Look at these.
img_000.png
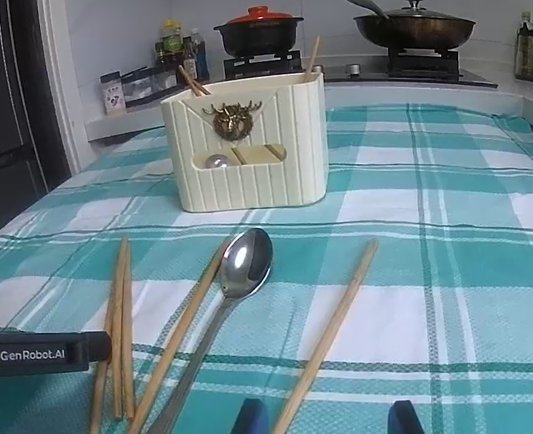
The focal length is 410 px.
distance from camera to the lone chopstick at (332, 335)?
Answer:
23.6 centimetres
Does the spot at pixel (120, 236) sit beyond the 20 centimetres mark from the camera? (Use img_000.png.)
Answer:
yes
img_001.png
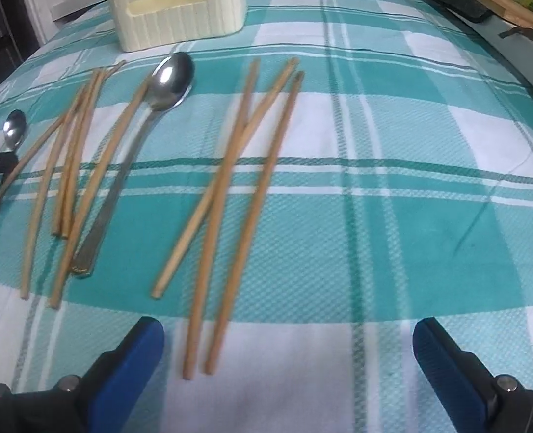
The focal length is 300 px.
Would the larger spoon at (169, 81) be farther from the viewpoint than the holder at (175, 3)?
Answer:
no
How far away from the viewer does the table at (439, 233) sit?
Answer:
14.5 centimetres
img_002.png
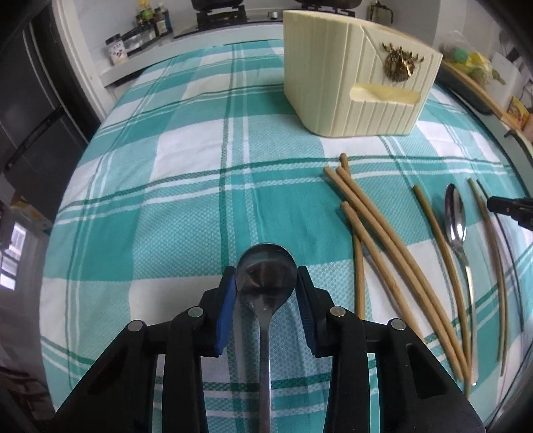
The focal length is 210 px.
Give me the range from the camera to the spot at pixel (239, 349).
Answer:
11.2 centimetres
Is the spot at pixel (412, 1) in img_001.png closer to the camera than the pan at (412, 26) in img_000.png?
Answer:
yes
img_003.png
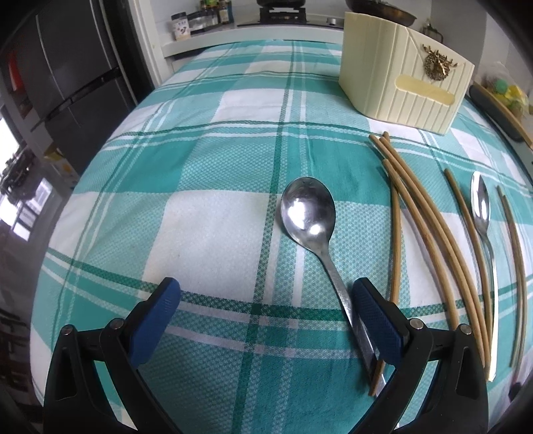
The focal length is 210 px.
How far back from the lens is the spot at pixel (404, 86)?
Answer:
15.0 centimetres
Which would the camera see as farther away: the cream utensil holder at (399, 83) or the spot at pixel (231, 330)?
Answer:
the cream utensil holder at (399, 83)
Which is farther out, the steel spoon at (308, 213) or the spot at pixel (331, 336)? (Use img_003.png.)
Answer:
the steel spoon at (308, 213)
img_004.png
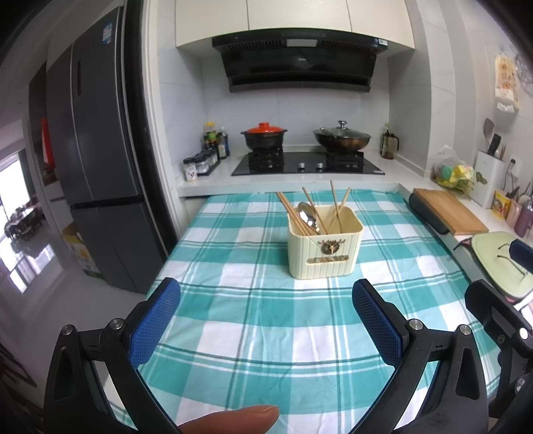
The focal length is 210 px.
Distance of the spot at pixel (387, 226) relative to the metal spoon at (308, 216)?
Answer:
33.2 centimetres
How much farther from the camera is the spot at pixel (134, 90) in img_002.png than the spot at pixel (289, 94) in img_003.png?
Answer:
10.2 centimetres
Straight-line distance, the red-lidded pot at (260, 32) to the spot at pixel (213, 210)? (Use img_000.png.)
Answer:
77.4 centimetres
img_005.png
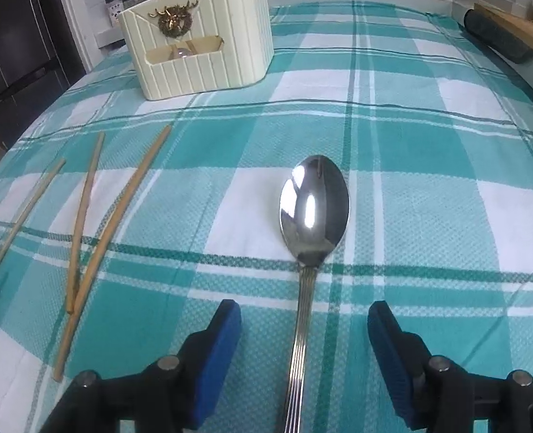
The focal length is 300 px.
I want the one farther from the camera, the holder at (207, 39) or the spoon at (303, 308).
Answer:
the holder
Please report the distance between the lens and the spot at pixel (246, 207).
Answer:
19.3 centimetres
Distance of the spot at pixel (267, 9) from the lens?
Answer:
30.5 centimetres
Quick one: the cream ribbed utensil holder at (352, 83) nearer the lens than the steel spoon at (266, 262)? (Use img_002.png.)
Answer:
no
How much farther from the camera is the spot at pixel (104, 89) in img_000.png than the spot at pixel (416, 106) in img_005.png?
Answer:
75.1 centimetres
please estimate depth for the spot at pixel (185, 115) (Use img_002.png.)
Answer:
23.7 centimetres
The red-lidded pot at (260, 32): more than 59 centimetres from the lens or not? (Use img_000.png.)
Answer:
yes
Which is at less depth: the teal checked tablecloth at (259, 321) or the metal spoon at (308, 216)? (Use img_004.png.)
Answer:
the teal checked tablecloth
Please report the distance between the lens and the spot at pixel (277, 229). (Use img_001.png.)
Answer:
15.3 centimetres
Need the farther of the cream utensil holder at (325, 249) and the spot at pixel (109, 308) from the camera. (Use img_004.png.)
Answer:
the spot at pixel (109, 308)
